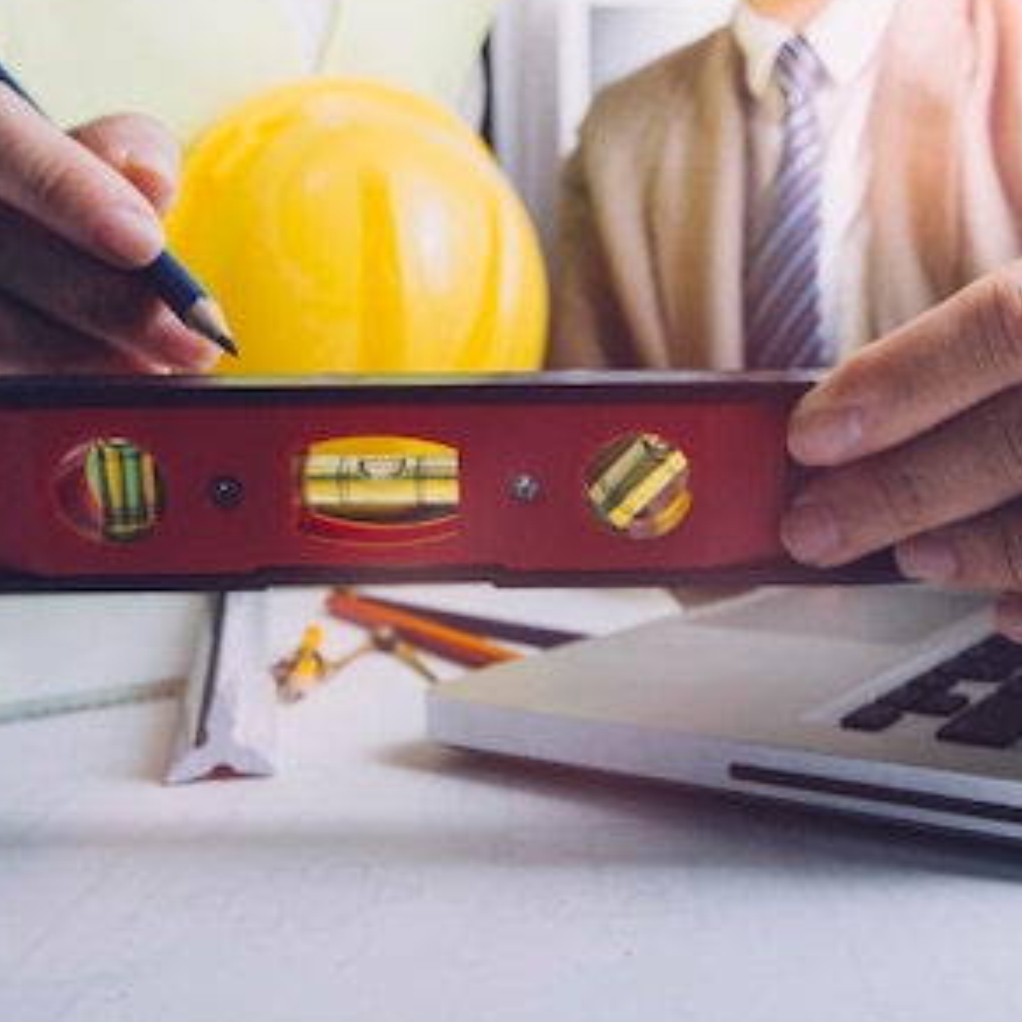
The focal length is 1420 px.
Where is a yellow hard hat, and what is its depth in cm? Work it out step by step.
Pixel: (362, 236)
Edges: (183, 169), (544, 306)
Size in pixels = sqrt((544 - 183)^2 + (306 - 169)^2) = 386 px
Physical size ≈ 18.5 cm
Distance = focal length * physical size / size in pixels = 1420 * 18.5 / 386 = 68.1 cm
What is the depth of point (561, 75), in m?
0.796
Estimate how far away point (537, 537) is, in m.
0.376
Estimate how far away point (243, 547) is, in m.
0.376
